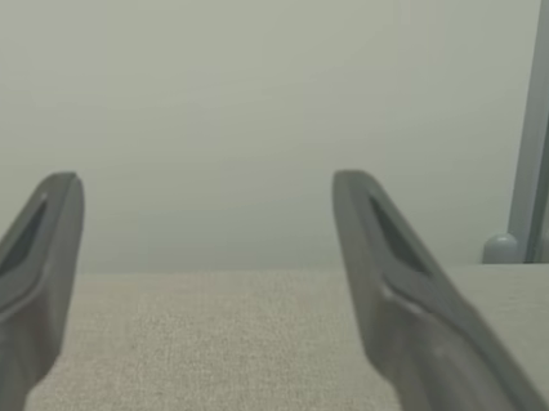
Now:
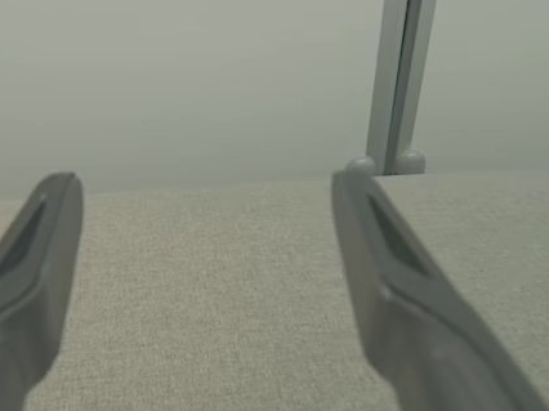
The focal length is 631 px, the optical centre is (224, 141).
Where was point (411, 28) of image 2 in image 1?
out of view
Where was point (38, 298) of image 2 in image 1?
on the gripper
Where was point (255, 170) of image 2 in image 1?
hidden
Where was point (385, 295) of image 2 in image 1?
on the gripper
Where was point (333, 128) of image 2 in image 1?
[471, 206]
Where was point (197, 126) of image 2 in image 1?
[326, 201]
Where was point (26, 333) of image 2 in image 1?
on the gripper
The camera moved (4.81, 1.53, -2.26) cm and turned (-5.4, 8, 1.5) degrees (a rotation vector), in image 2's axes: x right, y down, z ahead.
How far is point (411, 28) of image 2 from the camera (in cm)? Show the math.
Match in image 1: out of view, so can't triangulate
Depth by eye ≈ 76.9 cm
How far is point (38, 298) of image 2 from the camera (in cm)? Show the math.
Match in image 1: it moves with the camera, so can't triangulate
Depth by eye ≈ 8.5 cm
